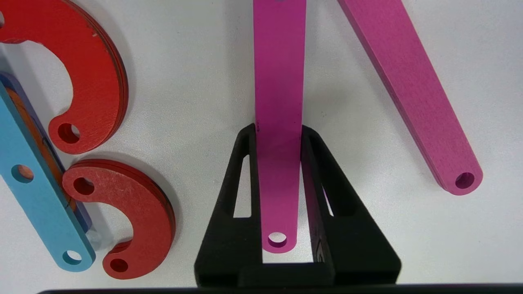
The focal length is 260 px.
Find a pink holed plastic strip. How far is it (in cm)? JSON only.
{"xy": [278, 14], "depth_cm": 9.4}
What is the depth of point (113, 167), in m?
0.127
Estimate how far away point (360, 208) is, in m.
0.080
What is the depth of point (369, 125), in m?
0.124
